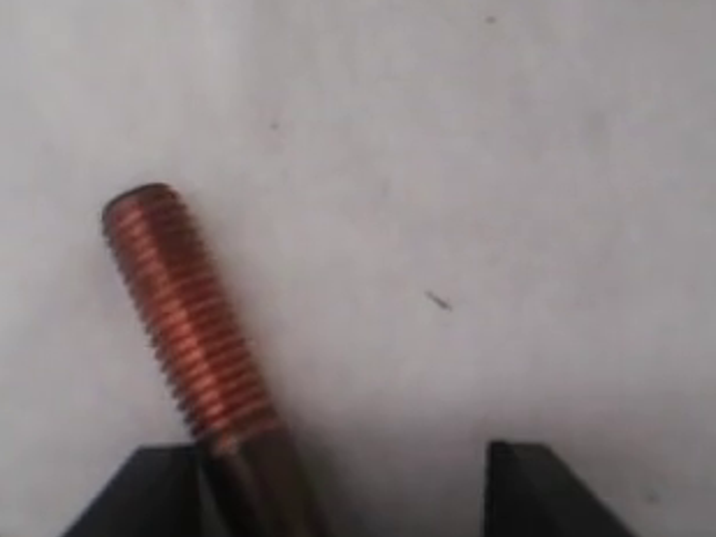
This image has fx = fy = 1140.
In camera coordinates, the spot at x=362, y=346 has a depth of 137 mm.
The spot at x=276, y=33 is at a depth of 138 mm.
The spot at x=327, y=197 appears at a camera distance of 138 mm.
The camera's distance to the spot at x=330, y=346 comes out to 136 mm.
